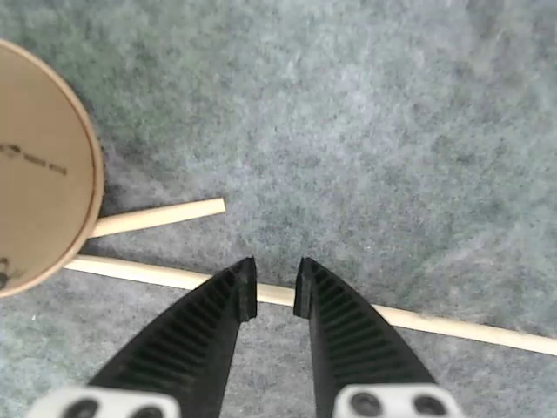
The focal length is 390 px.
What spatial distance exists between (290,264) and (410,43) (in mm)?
80

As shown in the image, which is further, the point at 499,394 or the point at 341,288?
the point at 499,394

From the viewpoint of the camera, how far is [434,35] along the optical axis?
0.12 metres

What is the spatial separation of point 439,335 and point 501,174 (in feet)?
0.20

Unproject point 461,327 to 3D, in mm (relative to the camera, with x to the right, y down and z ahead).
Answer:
(62, 42, 139)

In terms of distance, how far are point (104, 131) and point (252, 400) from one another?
4.25 inches

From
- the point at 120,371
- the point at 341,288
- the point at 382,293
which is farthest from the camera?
the point at 382,293

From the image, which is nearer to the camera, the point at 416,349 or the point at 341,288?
the point at 341,288

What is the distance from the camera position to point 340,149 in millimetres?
127

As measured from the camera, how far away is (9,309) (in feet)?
0.44

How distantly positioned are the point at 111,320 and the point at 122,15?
0.321ft

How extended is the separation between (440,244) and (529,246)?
0.03 m

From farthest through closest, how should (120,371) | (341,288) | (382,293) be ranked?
1. (382,293)
2. (341,288)
3. (120,371)

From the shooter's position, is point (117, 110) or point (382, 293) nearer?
point (117, 110)

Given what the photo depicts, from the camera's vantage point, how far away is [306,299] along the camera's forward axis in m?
0.12

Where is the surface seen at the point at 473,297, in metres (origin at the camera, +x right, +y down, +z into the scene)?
(0.067, 0.032, 0.142)

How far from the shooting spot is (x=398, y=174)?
130mm

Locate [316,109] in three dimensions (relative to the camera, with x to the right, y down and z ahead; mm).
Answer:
(9, -31, 123)

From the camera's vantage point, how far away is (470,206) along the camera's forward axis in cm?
13.4

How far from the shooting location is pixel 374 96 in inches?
4.83

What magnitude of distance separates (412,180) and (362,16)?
53mm

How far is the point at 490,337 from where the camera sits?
0.14m

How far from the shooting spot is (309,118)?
0.12m
